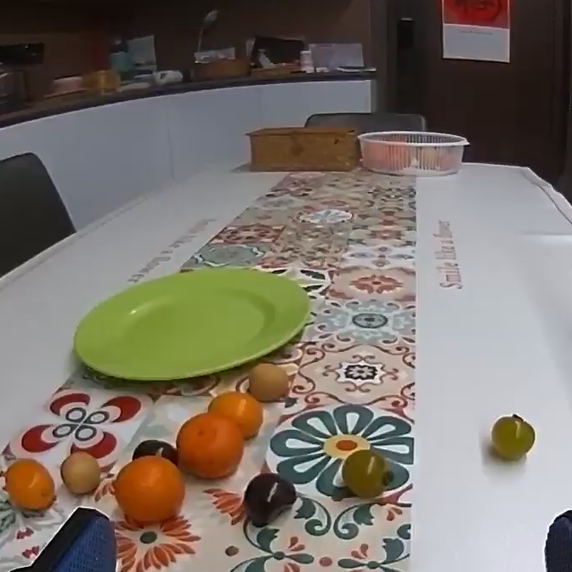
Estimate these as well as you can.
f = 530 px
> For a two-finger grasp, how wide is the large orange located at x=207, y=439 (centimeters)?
approximately 4.0 centimeters
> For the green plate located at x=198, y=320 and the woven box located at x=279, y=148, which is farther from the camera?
the woven box
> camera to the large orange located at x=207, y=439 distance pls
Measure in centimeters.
approximately 29.6 centimeters
